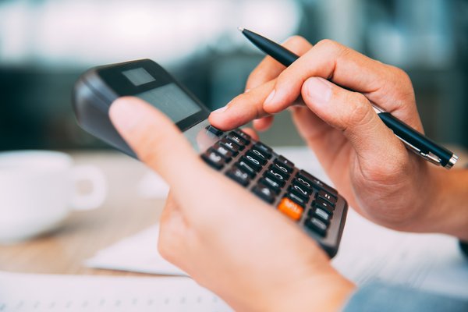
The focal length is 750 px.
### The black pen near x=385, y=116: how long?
13.1 cm

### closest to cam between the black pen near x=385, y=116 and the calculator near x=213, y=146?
the calculator

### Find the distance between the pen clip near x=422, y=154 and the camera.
38.6 cm

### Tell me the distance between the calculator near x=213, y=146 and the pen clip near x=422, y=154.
11.7 cm

